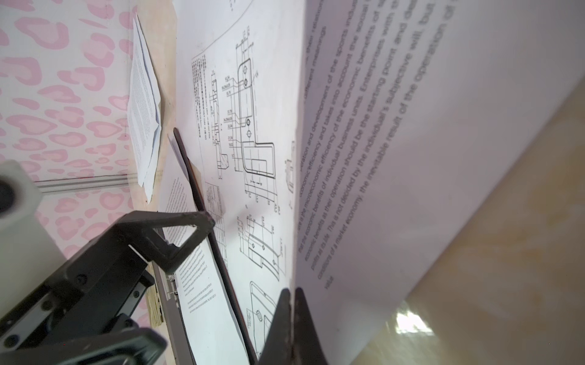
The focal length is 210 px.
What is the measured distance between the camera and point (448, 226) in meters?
0.070

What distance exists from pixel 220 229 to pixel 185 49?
18.2cm

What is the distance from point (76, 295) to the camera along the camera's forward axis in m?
0.137

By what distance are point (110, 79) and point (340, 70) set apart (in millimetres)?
612

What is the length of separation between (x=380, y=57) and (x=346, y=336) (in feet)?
0.411

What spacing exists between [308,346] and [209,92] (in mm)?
194

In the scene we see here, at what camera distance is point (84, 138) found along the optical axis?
59.4 centimetres

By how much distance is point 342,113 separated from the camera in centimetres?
9.5

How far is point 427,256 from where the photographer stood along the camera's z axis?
0.076 m

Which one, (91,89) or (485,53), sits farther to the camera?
(91,89)

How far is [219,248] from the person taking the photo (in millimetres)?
217

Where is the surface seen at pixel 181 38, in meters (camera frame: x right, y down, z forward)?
(-0.118, -0.147, 0.222)

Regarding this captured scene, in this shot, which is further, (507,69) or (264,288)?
(264,288)

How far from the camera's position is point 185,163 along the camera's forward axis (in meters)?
0.257

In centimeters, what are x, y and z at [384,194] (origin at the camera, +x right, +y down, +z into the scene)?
(3.9, 0.5, 8.5)

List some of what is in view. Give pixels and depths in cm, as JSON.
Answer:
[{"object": "text page", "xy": [411, 142], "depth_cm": 7.6}]

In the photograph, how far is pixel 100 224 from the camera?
740mm
